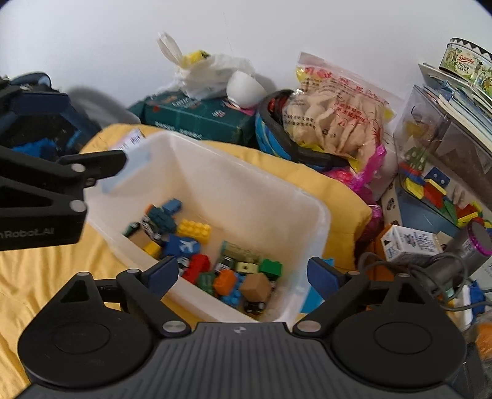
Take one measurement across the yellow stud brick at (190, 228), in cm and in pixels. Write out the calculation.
Real size ≈ 5.5 cm
Edge pixels: (178, 224), (210, 237)
Size in the image = √((210 − 178)² + (237 − 224)²) = 35 px
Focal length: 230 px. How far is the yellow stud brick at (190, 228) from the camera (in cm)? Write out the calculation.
Distance = focal length × real size / size in the image = 230 × 5.5 / 35 = 36.1 cm
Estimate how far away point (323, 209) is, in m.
0.269
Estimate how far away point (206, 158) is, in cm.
31.8
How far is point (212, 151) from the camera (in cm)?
30.8
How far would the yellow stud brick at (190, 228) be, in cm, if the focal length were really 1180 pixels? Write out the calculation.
Distance = focal length × real size / size in the image = 1180 × 5.5 / 35 = 185.4 cm
